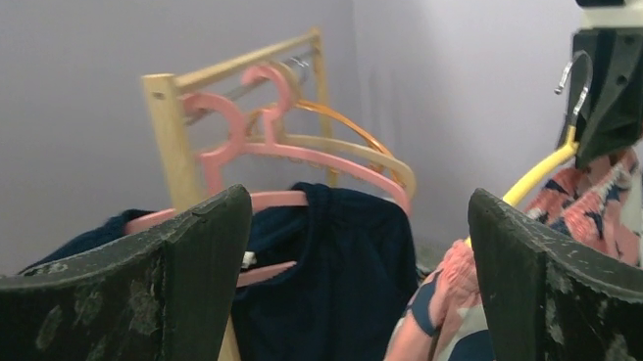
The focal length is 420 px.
Question: Suppose a robot must pull the silver hook located at (x=580, y=53), not push it, so it lines up with the image centre. Which side of the silver hook located at (x=580, y=53) should the gripper hold, right or left? Return JSON.
Answer: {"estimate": "left"}

Question: Suppose the planner flips the frame vertically. Which side, left or right, holds the silver hook located at (x=580, y=53)? Return JSON.
Answer: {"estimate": "right"}

